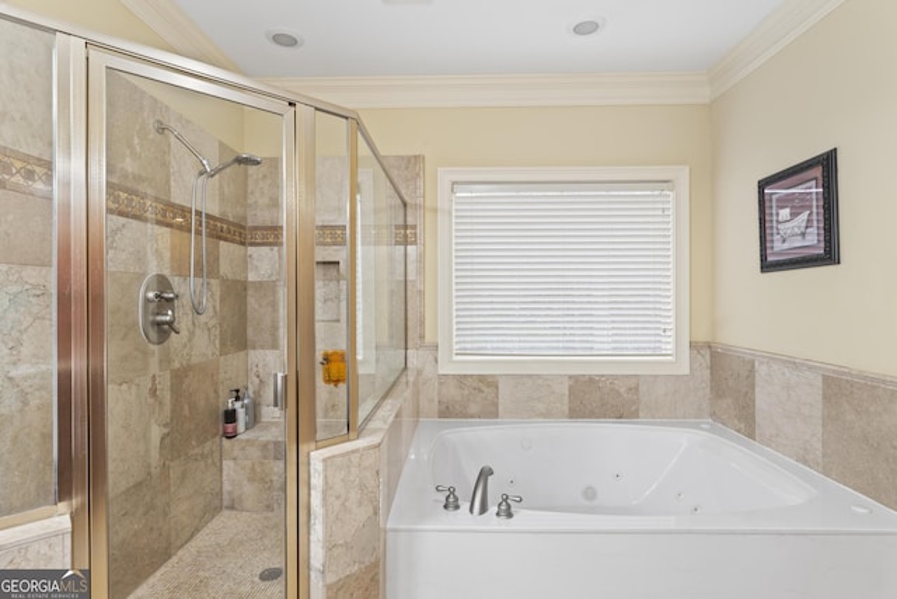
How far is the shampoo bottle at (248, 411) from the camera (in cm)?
139.6
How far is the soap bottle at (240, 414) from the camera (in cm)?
140.0
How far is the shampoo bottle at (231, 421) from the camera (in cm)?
139.5
